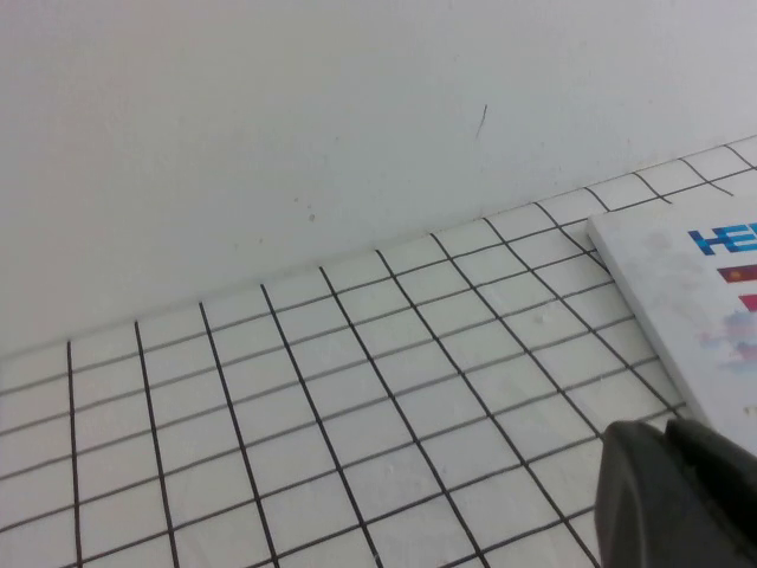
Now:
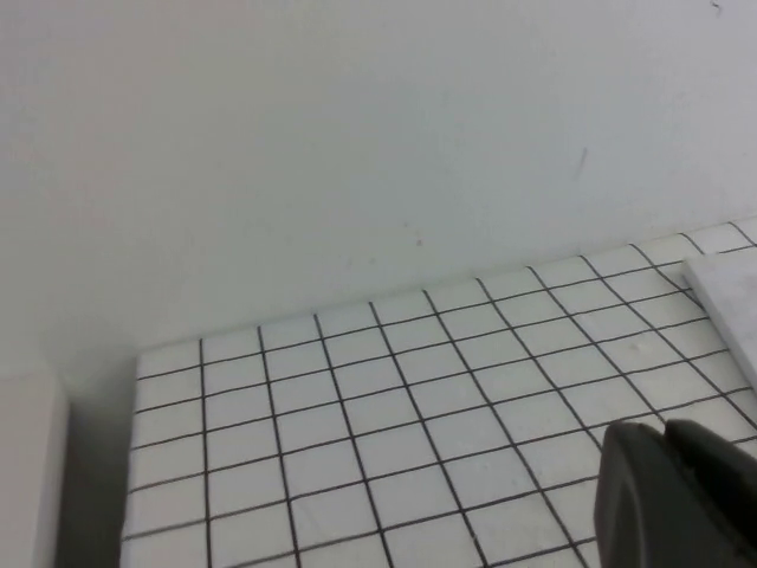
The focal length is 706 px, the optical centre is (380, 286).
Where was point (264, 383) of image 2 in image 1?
[142, 390]
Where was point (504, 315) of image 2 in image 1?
[406, 291]
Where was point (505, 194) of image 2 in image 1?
[399, 159]
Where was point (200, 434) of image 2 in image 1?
[69, 458]
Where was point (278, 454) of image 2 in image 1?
[159, 476]
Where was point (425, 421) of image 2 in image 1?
[322, 422]
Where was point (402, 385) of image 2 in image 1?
[298, 380]
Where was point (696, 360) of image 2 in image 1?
[601, 330]
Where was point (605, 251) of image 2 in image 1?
[508, 212]
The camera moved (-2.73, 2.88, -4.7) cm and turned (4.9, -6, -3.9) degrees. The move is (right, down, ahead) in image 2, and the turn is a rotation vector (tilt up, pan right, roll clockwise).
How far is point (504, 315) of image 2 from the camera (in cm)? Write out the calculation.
Same point in image 1: (406, 291)
Lens distortion: small
Without the rotation = (406, 291) rotated by (-4.9, 6, 3.9) degrees = (478, 356)
Disparity in y = 356 - 315 = 41 px
Pixels from centre = 356 - 286 = 70 px
Depth = (focal length × move down - pixels from centre × move ahead) / disparity = (706 × 2.88 - 70 × (-4.7)) / 41 = (2033.28 - (-329)) / 41 = 2362.28 / 41 = 57.6 cm
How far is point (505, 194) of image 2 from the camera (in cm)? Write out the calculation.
Same point in image 1: (399, 159)
Lens distortion: small
Without the rotation = (399, 159) rotated by (-4.9, 6, 3.9) degrees = (479, 224)
Disparity in y = 224 - 194 = 30 px
Pixels from centre = 224 - 286 = -62 px
Depth = (focal length × move down - pixels from centre × move ahead) / disparity = (706 × 2.88 - (-62) × (-4.7)) / 30 = (2033.28 - 291.4) / 30 = 1741.88 / 30 = 58.1 cm
